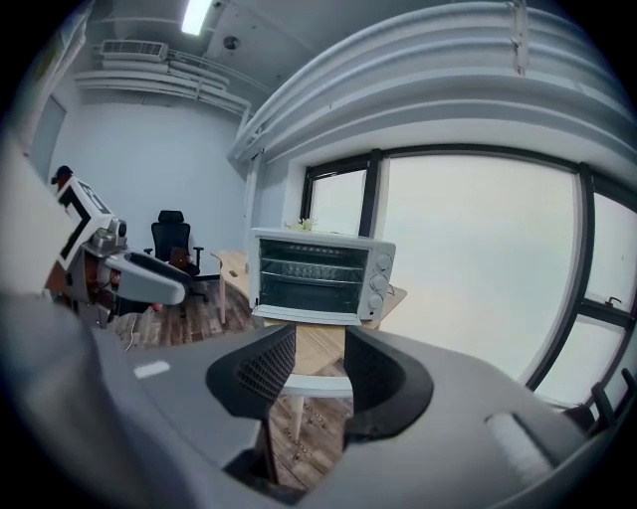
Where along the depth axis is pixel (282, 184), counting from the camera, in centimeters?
It's about 164.5 centimeters away.
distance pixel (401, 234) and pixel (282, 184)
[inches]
Approximately 54.5 inches.
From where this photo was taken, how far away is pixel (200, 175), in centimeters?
Roughly 163.9 centimeters from the viewpoint.
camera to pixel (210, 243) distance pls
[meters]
Roughly 1.922 meters.
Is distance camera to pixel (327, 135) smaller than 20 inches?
No.
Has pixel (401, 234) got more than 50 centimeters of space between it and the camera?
Yes.
